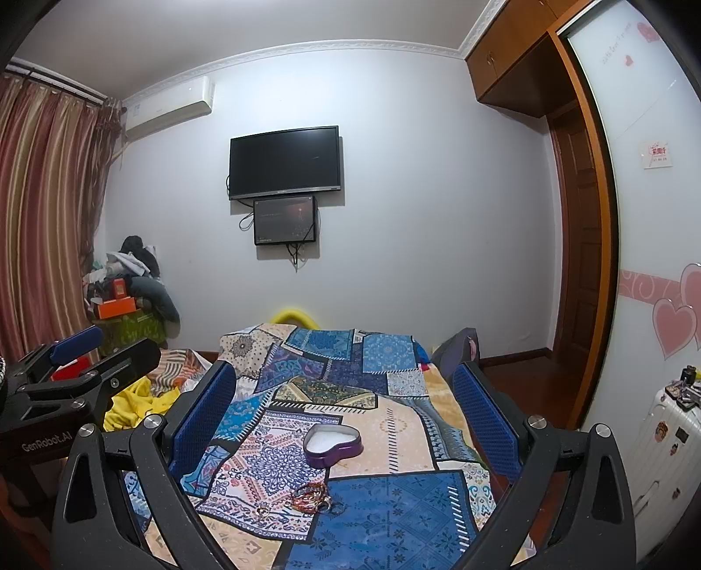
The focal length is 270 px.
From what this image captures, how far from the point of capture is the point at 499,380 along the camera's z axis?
5.304 ft

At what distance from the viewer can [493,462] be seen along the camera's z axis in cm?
7.4

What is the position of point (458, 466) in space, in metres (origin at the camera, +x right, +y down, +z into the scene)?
(0.180, 0.270, 0.323)

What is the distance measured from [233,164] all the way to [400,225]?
3.758 ft

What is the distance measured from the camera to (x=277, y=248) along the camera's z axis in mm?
1677

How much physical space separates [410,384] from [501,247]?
4.530ft

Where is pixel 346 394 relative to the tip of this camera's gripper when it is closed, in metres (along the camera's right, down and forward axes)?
(0.011, 0.209, 0.475)

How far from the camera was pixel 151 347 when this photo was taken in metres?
0.130

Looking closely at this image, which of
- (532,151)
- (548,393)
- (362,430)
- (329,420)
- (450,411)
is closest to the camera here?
(362,430)

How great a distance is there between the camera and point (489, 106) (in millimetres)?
1484

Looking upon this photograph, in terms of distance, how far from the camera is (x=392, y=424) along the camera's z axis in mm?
474

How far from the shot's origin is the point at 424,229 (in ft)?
5.398

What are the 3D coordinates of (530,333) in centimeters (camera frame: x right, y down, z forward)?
(152.3, 34.7, 177.1)

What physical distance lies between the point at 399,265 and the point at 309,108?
1225 millimetres

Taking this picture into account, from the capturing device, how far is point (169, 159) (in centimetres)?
156.9

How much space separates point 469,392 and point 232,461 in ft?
1.362

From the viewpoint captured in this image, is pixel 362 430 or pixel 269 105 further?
pixel 269 105

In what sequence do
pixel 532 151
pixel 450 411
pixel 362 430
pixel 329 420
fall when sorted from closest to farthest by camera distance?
pixel 362 430 → pixel 329 420 → pixel 450 411 → pixel 532 151

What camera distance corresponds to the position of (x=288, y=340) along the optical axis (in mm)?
1016

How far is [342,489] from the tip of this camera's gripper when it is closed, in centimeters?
31.0

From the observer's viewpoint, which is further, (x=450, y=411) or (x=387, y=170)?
(x=387, y=170)

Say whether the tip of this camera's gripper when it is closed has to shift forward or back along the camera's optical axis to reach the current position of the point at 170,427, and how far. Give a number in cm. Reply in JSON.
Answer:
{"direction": "back", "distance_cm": 6.2}

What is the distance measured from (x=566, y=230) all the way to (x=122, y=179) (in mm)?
3573

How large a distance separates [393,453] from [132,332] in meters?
1.724

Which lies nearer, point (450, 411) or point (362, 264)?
point (450, 411)

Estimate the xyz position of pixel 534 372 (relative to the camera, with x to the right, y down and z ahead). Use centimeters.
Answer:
(146.8, 62.5, 160.8)

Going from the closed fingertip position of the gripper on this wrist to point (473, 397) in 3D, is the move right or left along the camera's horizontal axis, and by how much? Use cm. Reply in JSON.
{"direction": "right", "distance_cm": 5.4}
